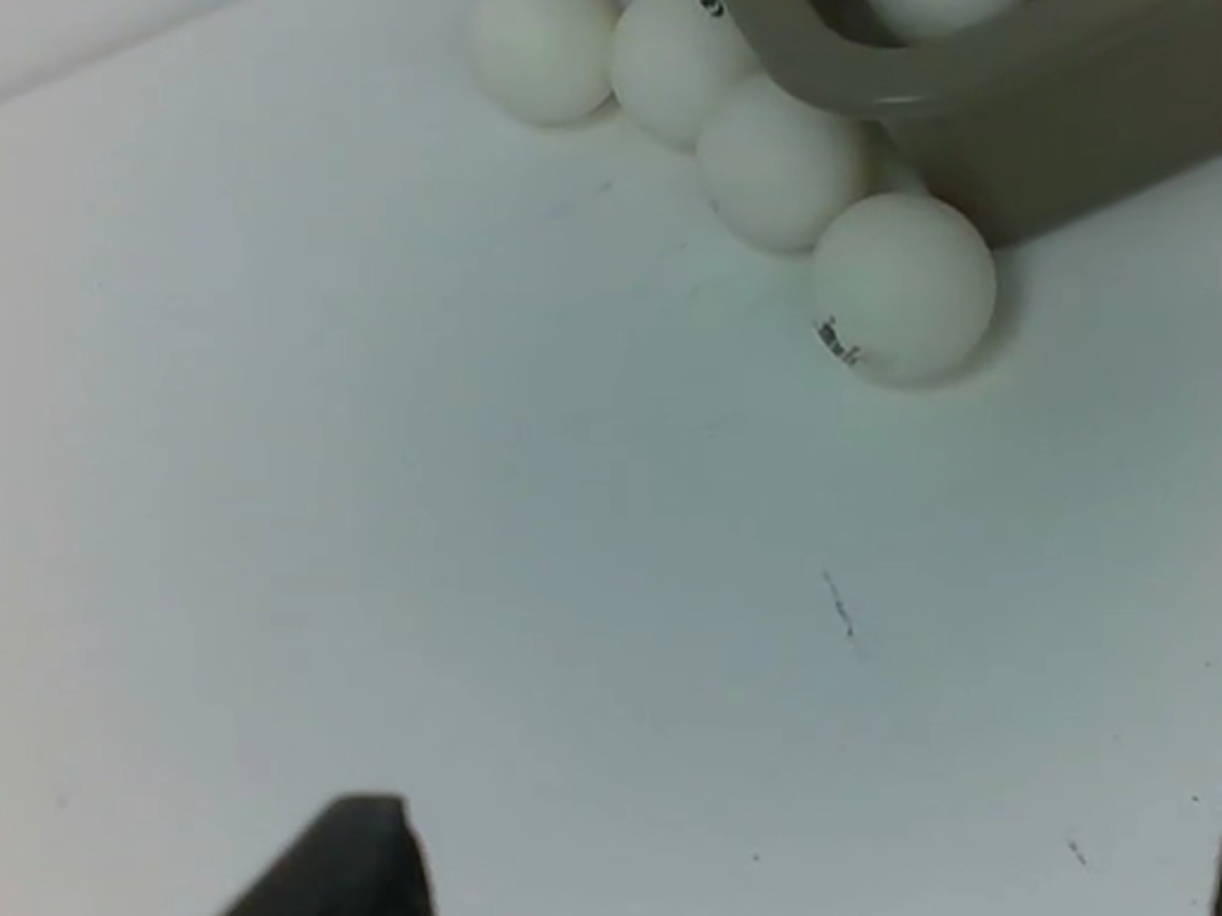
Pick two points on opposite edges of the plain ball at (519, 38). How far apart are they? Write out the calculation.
True size ≈ 3.5 cm
Edges: (468, 32), (613, 50)
Apparent size = √((613 - 468)² + (50 - 32)²) = 146 px
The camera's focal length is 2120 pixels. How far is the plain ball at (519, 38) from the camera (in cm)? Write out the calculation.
Depth = focal length × true size / apparent size = 2120 × 3.5 / 146 = 50.8 cm
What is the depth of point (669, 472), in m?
0.45
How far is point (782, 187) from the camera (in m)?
0.45
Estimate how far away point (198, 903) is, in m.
0.41
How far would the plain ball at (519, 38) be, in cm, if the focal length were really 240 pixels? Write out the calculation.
Depth = focal length × true size / apparent size = 240 × 3.5 / 146 = 5.8 cm
